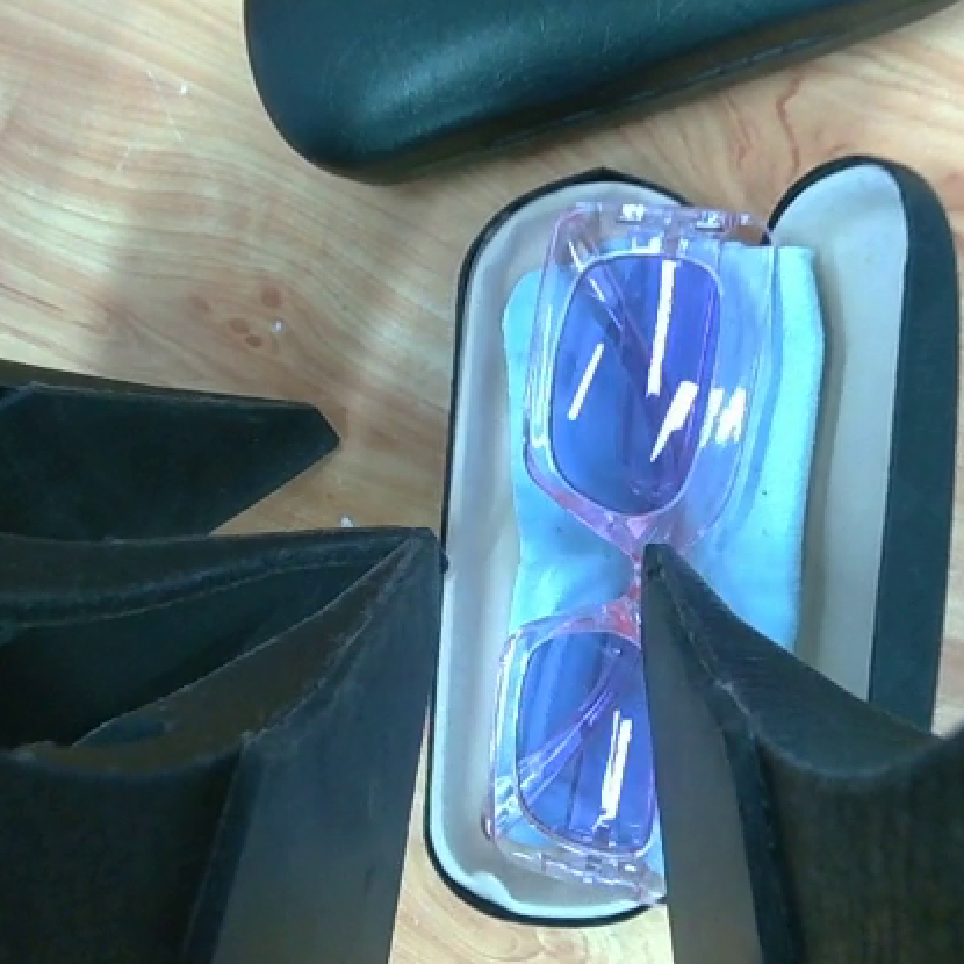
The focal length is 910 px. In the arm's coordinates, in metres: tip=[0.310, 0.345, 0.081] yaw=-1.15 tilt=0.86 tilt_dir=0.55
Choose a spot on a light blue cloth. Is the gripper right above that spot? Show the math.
Light blue cloth: at (570, 570)
Spot straight below the gripper: (569, 540)
Error right in the image ≈ 0.000 m
Error up in the image ≈ -0.005 m
Image right, in the arm's axes = (cos(yaw), sin(yaw)) = (cos(-1.15), sin(-1.15)) = (0.408, -0.913)
Image up, in the arm's axes = (-sin(yaw), cos(yaw)) = (0.913, 0.408)
Move = error right * image right + error up * image up = 0.000 * (0.408, -0.913) + (-0.005) * (0.913, 0.408) = (-0.005, -0.002) m
Target = tip + move = (0.310, 0.345) + (-0.005, -0.002) = (0.305, 0.343) m
Distance to move = sqrt((-0.005)^2 + (-0.002)^2) = 0.005 m
Lined up (within 0.02 m)? 0.005 < 0.02, so yes
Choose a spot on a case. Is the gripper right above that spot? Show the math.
Case: at (874, 226)
Spot straight below the gripper: (569, 540)
Error right in the image ≈ 0.055 m
Error up in the image ≈ 0.057 m
Image right, in the arm's axes = (cos(yaw), sin(yaw)) = (cos(-1.15), sin(-1.15)) = (0.408, -0.913)
Image up, in the arm's axes = (-sin(yaw), cos(yaw)) = (0.913, 0.408)
Move = error right * image right + error up * image up = 0.055 * (0.408, -0.913) + 0.057 * (0.913, 0.408) = (0.074, -0.027) m
Target = tip + move = (0.310, 0.345) + (0.074, -0.027) = (0.384, 0.318) m
Distance to move = sqrt(0.074^2 + (-0.027)^2) = 0.079 m
Lined up (within 0.02 m)? 0.079 >= 0.02, so no
